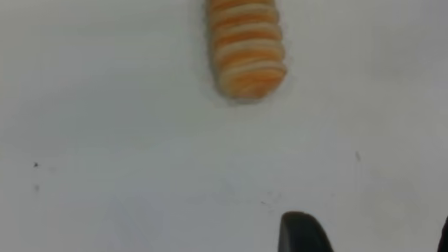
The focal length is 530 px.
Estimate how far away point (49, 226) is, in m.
0.429
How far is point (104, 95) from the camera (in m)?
0.474
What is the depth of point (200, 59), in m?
0.490
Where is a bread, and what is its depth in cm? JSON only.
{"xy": [246, 33], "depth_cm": 45.6}
